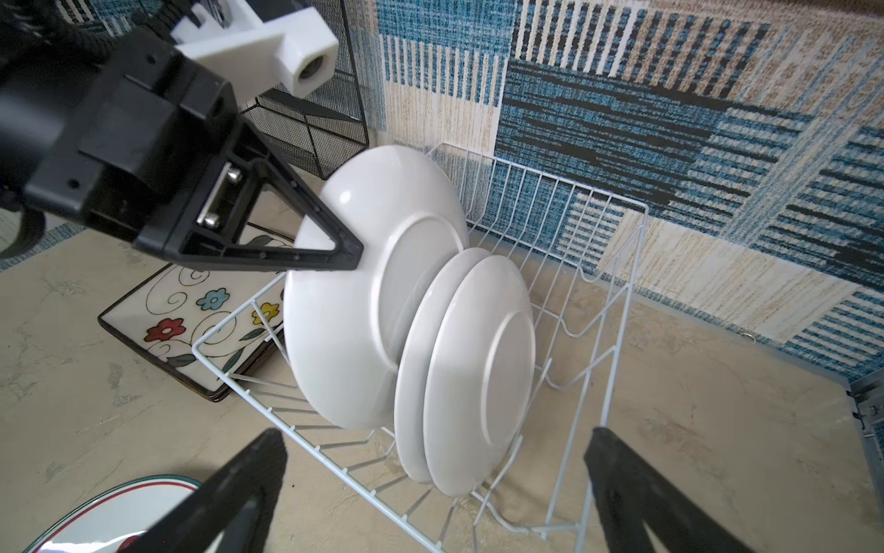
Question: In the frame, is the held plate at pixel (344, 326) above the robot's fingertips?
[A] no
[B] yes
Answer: [B] yes

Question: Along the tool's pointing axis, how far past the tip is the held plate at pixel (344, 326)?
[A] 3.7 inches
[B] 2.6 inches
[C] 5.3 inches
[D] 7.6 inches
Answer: [A] 3.7 inches

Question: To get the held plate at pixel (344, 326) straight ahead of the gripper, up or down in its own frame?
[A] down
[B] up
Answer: [A] down

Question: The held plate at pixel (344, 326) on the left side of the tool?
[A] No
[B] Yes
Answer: [B] Yes

